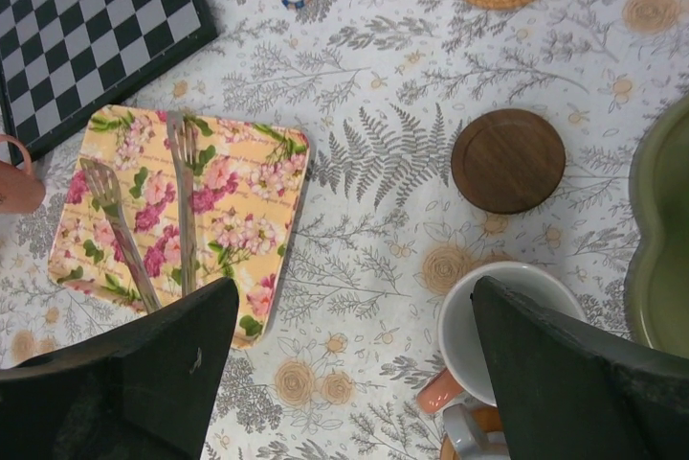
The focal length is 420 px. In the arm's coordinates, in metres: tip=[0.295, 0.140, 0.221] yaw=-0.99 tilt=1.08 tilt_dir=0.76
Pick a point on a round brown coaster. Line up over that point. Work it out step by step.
Round brown coaster: pixel (509, 158)
Where the gripper would land: (438, 298)
Offset right in the image ~ 0.064 m
Offset up in the image ~ 0.114 m
Image right, in the arm's axes = (cos(yaw), sin(yaw)) = (cos(-0.99), sin(-0.99)) = (0.549, -0.836)
Image up, in the arm's axes = (-sin(yaw), cos(yaw)) = (0.836, 0.549)
Move = offset right * image right + offset up * image up = 0.064 * (0.549, -0.836) + 0.114 * (0.836, 0.549) = (0.130, 0.009) m
Goal = tip + move = (0.295, 0.140) + (0.130, 0.009) = (0.425, 0.149) m
Length of the move = sqrt(0.130**2 + 0.009**2) = 0.130 m
Lined up before moving (within 0.02 m)? 0.130 >= 0.02, so no
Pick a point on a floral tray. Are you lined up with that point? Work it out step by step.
Floral tray: pixel (253, 155)
Where the gripper would land: (438, 298)
Offset right in the image ~ -0.181 m
Offset up in the image ~ 0.145 m
Image right, in the arm's axes = (cos(yaw), sin(yaw)) = (cos(-0.99), sin(-0.99)) = (0.549, -0.836)
Image up, in the arm's axes = (-sin(yaw), cos(yaw)) = (0.836, 0.549)
Move = offset right * image right + offset up * image up = -0.181 * (0.549, -0.836) + 0.145 * (0.836, 0.549) = (0.022, 0.231) m
Goal = tip + move = (0.295, 0.140) + (0.022, 0.231) = (0.317, 0.371) m
Length of the move = sqrt(0.022**2 + 0.231**2) = 0.232 m
Lined up (within 0.02 m)? 0.232 >= 0.02, so no
